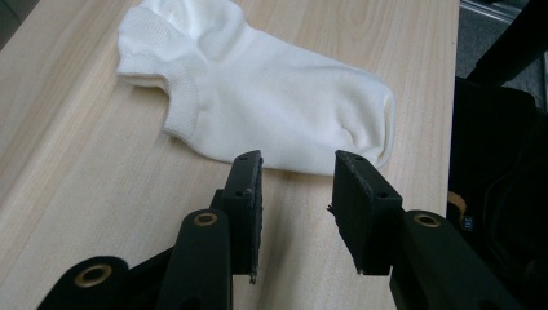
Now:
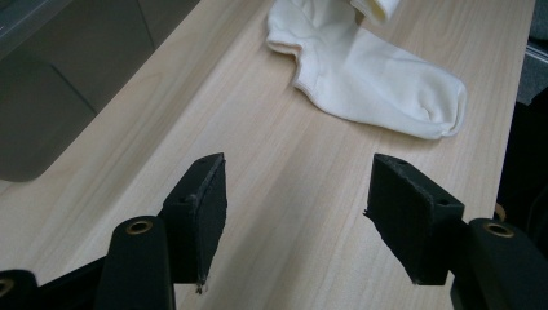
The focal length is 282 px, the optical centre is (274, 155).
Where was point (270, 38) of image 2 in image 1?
[120, 70]
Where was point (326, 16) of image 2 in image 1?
[206, 20]
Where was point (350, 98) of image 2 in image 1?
[248, 134]
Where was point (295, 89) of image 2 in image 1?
[170, 136]
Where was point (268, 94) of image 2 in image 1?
[133, 150]
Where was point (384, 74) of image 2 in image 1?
[288, 92]
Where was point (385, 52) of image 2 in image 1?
[289, 59]
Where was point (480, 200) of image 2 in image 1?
hidden
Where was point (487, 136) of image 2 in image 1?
[427, 149]
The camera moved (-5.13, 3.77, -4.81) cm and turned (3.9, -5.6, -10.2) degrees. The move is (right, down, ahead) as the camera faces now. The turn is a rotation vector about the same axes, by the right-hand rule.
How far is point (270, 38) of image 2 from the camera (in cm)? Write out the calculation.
In image 1: (120, 70)
Lens distortion: small
Without the rotation = (120, 70) rotated by (-3.9, 5.6, 10.2) degrees = (171, 72)
Shift in x = 171 - 270 = -99 px
Pixels from centre = 171 - 274 = -103 px
Depth = (focal length · move right - pixels from centre · move ahead) / shift = (282 · (-5.13) - (-103) · (-4.81)) / (-99) = (-1446.66 - 495.43) / (-99) = -1942.09 / (-99) = 19.6 cm
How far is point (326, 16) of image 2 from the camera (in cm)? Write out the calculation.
In image 1: (206, 20)
Lens distortion: small
Without the rotation = (206, 20) rotated by (-3.9, 5.6, 10.2) degrees = (258, 38)
Shift in x = 258 - 326 = -68 px
Pixels from centre = 258 - 274 = -16 px
Depth = (focal length · move right - pixels from centre · move ahead) / shift = (282 · (-5.13) - (-16) · (-4.81)) / (-68) = (-1446.66 - 76.96) / (-68) = -1523.62 / (-68) = 22.4 cm
